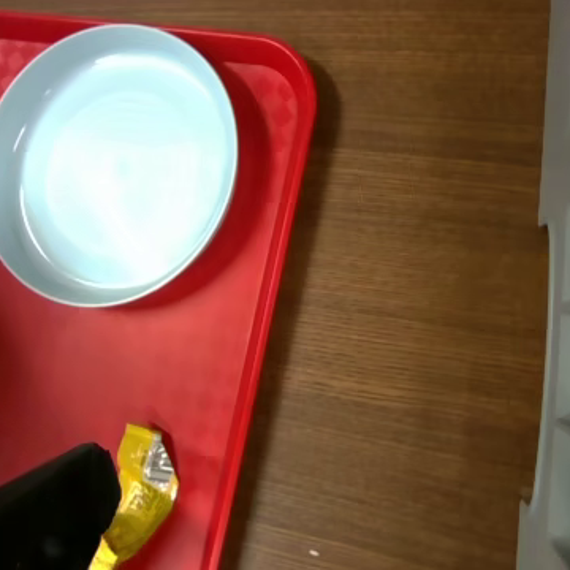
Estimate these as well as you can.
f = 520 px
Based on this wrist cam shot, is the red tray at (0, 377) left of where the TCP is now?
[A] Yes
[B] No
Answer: [A] Yes
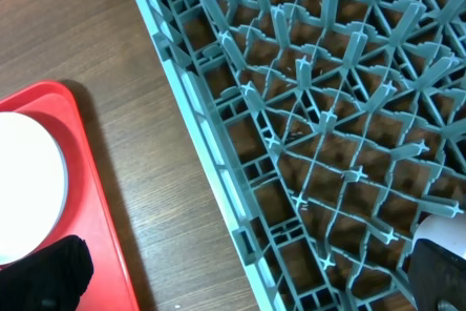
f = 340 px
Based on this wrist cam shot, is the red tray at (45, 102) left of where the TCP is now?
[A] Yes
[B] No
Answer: [A] Yes
